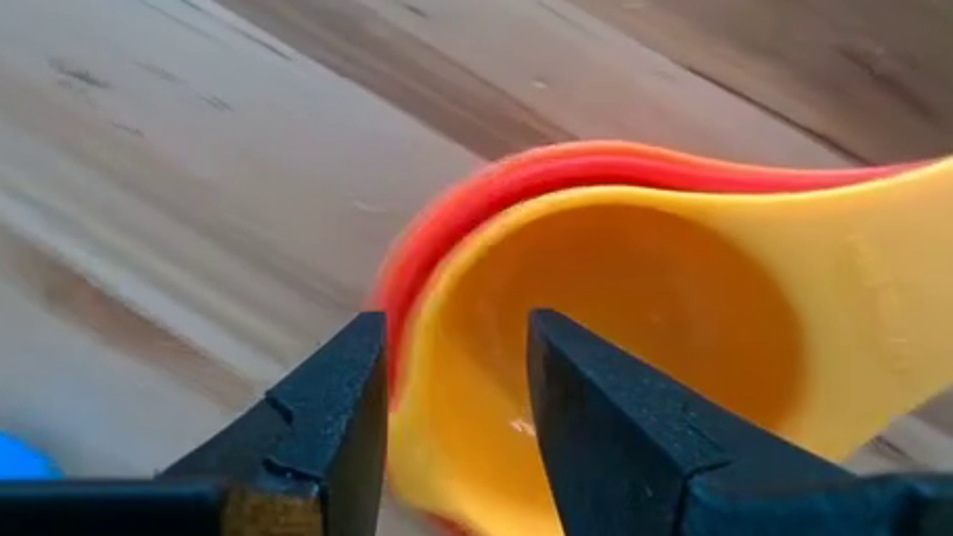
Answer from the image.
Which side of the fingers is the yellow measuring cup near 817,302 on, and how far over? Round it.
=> 0.06 m right
